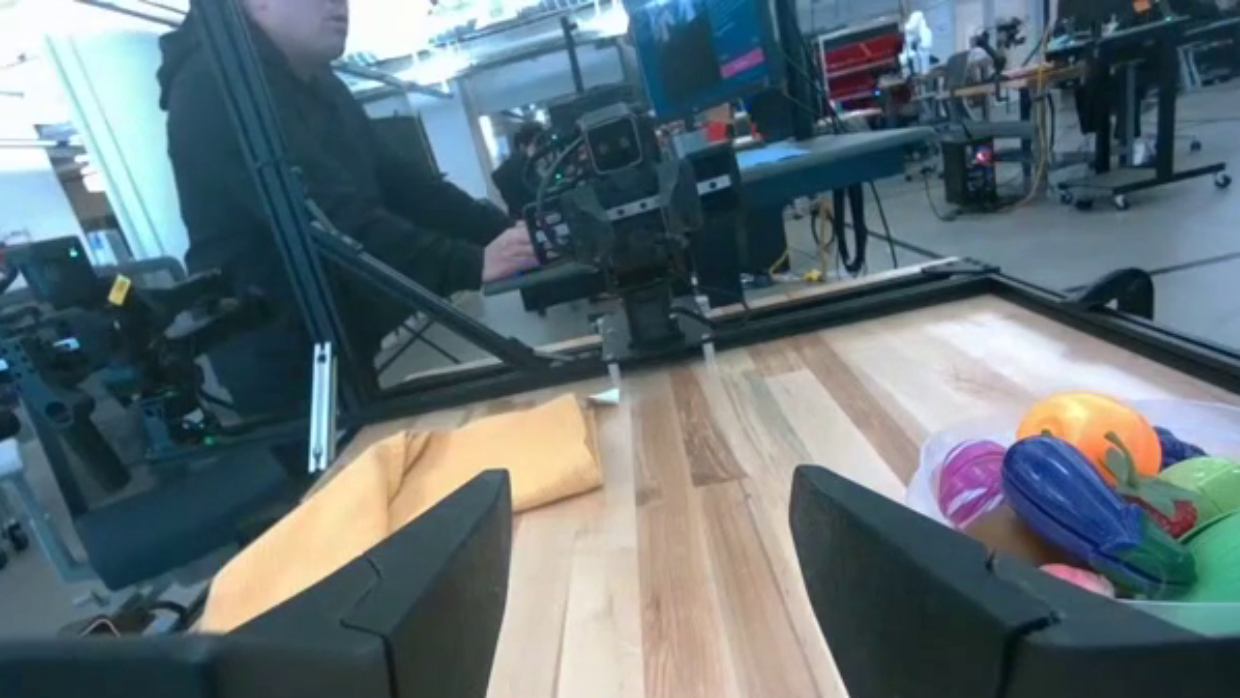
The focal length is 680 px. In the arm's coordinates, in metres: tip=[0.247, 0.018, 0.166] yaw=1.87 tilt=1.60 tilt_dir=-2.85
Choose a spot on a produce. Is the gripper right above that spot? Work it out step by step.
Produce: at (1083, 498)
Going straight down, the gripper lands: below the image
Offset right in the image ~ 0.165 m
Offset up in the image ~ 0.134 m
Image right, in the arm's axes = (cos(yaw), sin(yaw)) = (cos(1.87), sin(1.87)) = (-0.295, 0.956)
Image up, in the arm's axes = (-sin(yaw), cos(yaw)) = (-0.956, -0.295)
Move = offset right * image right + offset up * image up = 0.165 * (-0.295, 0.956) + 0.134 * (-0.956, -0.295) = (-0.177, 0.118) m
Goal = tip + move = (0.247, 0.018) + (-0.177, 0.118) = (0.070, 0.136) m
Length of the move = sqrt((-0.177)**2 + 0.118**2) = 0.213 m
Lined up (within 0.02 m)? 0.213 >= 0.02, so no
